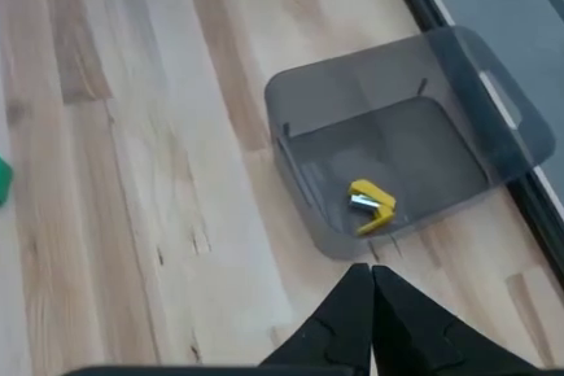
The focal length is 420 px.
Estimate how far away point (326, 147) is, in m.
0.382
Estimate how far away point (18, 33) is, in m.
0.380
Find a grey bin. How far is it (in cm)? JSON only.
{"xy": [406, 114], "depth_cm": 41.0}
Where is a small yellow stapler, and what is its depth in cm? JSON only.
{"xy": [372, 200], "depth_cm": 34.9}
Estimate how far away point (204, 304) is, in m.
0.313
